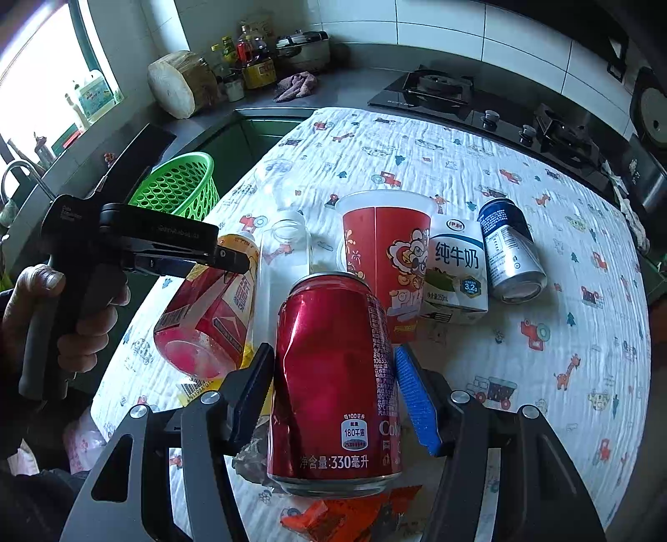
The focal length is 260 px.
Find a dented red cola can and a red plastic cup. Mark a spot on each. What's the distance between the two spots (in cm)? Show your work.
Dented red cola can: pixel (334, 430), depth ≈ 8.6 cm
Red plastic cup: pixel (385, 224), depth ≈ 18.1 cm
Gap across the image ≈ 10.5 cm
Depth gap = 18.1 − 8.6 = 9.5 cm
Straight-line distance = √(gap across the image² + depth gap²) = √(10.5² + 9.5²) = 14.2 cm
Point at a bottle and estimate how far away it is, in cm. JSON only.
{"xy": [286, 242], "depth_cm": 31.0}
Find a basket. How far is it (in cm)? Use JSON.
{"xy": [181, 187], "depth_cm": 53.9}
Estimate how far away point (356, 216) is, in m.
0.192
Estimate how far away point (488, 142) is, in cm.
39.1
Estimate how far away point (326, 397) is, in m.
0.094
